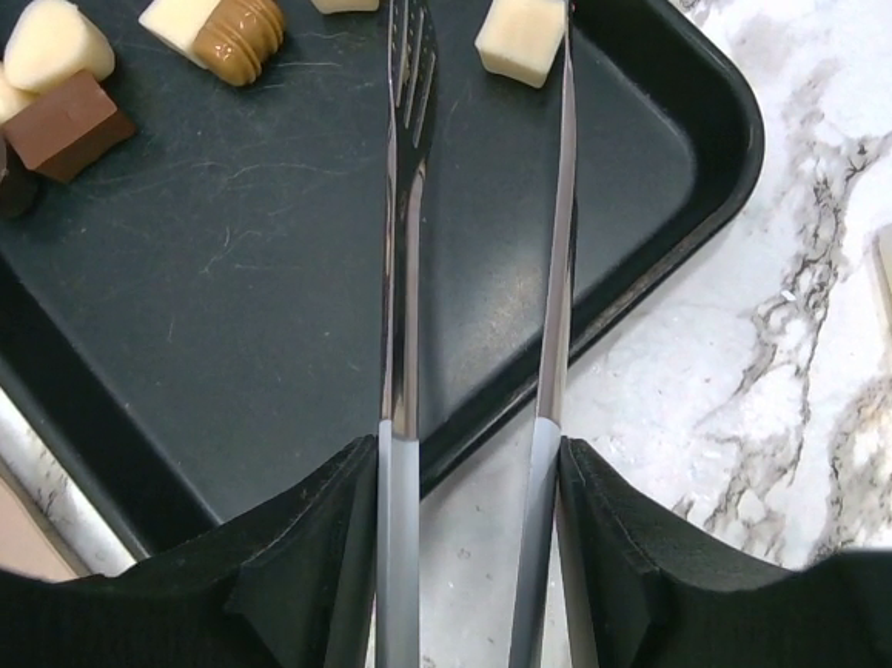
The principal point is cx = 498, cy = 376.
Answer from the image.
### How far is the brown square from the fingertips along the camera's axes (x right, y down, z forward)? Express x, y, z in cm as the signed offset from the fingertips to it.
(-14.0, -10.6, 5.7)

